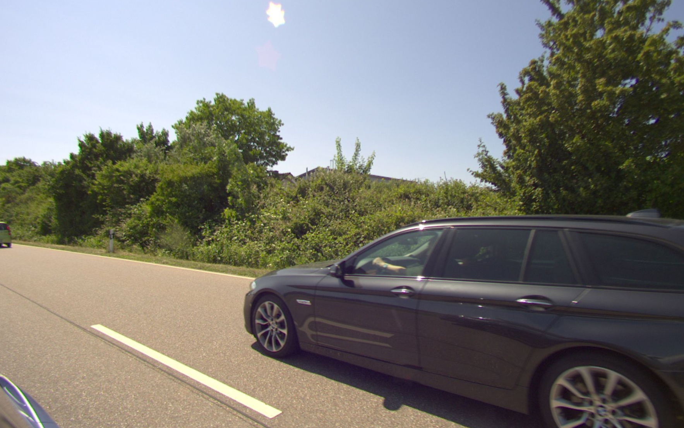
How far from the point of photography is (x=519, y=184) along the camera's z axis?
32.5ft

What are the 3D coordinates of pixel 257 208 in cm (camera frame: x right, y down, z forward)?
(-389, -23, 1771)

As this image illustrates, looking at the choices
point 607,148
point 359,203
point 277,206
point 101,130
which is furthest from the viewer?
point 101,130

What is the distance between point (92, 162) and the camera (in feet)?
92.2

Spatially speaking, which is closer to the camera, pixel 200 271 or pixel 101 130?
pixel 200 271

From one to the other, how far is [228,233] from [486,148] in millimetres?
10540

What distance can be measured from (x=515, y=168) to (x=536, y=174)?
77 cm

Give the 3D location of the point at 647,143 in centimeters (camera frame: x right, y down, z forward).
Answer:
(619, -139, 796)

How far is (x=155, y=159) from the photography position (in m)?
27.4

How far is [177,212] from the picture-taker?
739 inches

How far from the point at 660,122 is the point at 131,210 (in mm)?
22798

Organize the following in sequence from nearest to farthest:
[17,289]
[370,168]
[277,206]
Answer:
[17,289], [277,206], [370,168]

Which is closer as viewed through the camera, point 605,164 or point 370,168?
point 605,164

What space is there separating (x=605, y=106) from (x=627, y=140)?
1310mm

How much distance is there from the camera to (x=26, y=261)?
15227 millimetres

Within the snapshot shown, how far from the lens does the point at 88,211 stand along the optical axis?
1075 inches

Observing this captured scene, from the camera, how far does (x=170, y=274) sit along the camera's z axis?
427 inches

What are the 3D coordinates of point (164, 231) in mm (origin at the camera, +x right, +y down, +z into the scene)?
(-9021, 879, 19472)

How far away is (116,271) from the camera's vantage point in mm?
11628

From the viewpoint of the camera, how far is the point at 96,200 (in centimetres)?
2640

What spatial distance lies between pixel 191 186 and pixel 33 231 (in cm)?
2556

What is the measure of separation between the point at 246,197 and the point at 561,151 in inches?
476
